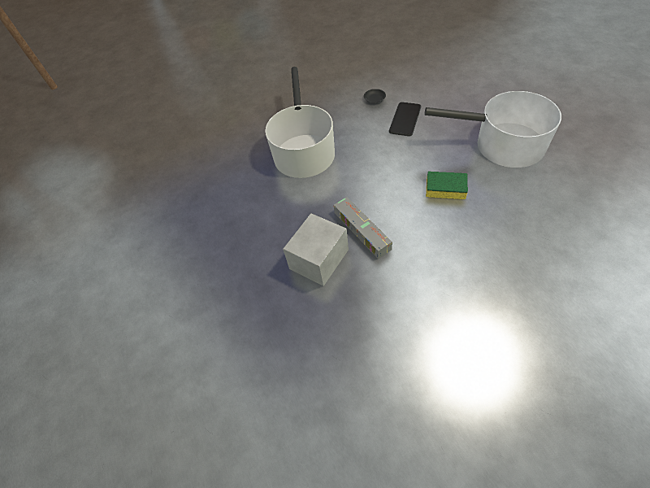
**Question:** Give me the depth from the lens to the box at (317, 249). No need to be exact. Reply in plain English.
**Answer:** Roughly 97 cm from the viewpoint.

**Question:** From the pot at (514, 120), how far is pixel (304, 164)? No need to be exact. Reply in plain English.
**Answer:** Roughly 67 cm.

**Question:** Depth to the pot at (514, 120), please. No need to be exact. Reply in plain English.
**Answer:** 127 cm from the camera.

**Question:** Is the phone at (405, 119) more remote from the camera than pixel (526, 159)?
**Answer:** yep

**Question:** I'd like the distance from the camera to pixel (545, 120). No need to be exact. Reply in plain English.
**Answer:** About 120 cm.

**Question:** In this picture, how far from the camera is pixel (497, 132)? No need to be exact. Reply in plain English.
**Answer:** Approximately 112 cm.

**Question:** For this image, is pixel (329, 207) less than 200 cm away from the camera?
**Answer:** yep

